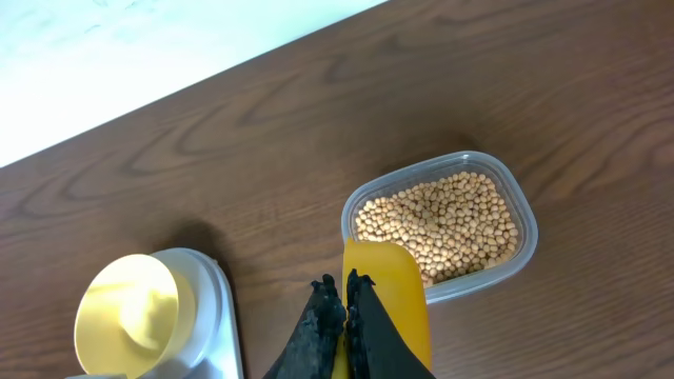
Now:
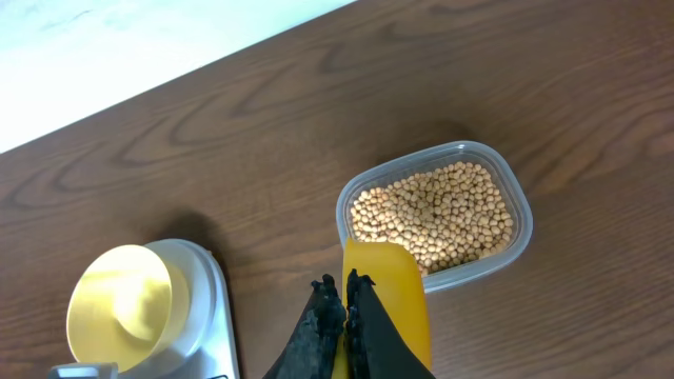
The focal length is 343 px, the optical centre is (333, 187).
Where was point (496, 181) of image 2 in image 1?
[500, 191]
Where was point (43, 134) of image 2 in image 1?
[52, 144]
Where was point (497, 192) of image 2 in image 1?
[502, 201]
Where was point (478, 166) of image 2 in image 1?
[482, 176]
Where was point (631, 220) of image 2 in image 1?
[637, 230]
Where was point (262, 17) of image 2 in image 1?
[268, 29]
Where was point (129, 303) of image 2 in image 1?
[135, 313]
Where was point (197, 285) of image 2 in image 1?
[203, 295]
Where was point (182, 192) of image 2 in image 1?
[188, 201]
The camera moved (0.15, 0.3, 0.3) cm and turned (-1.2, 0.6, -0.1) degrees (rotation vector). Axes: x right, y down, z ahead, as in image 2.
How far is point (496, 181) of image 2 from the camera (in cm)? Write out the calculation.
In image 1: (500, 191)
Lens distortion: small
Corrected for the turn = (500, 191) rotated by (1.2, -0.6, 0.1) degrees = (496, 184)
Parallax in y = 184 - 181 = 3 px, too small to triangulate
Depth ~ 31.0 cm
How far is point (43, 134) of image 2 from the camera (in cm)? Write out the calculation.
In image 1: (52, 144)
Lens distortion: small
Corrected for the turn = (52, 144) rotated by (1.2, -0.6, 0.1) degrees = (45, 136)
Parallax in x = 45 - 43 = 2 px, too small to triangulate
Depth ~ 55.4 cm
